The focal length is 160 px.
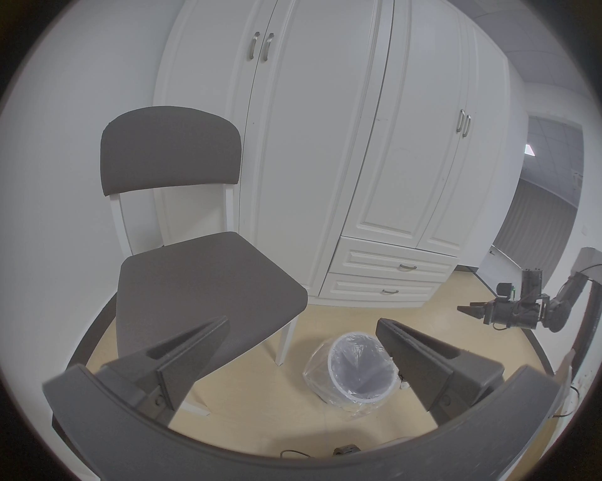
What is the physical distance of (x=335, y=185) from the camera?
1.776ft

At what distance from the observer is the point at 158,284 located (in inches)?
10.59

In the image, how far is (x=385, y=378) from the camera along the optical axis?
0.369 meters

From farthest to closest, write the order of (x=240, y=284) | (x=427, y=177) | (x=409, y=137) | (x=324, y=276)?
(x=324, y=276), (x=427, y=177), (x=409, y=137), (x=240, y=284)

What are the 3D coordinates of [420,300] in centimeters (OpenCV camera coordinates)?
(79.8, 39.5, 89.1)

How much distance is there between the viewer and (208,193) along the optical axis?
535 millimetres

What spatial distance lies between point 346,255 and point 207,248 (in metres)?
0.525

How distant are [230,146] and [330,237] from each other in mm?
477

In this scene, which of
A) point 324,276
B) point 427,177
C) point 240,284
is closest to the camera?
point 240,284

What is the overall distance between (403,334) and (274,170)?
0.547 m

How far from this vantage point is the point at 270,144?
0.469m

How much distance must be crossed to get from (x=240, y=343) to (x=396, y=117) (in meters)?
0.745

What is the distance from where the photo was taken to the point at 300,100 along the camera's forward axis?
401mm

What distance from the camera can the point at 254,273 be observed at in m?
0.377

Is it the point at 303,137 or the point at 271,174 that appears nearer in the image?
the point at 303,137

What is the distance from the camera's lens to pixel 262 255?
448mm

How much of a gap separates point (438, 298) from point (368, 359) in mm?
1105

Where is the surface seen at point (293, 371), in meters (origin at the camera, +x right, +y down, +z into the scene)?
(-0.029, 0.519, 0.537)

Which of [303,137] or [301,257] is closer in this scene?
[303,137]

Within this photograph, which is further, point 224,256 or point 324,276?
point 324,276

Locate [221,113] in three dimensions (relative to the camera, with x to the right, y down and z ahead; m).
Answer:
(-0.256, -0.412, 0.406)

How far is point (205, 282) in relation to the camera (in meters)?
0.315

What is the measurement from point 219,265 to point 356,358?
1.720 feet
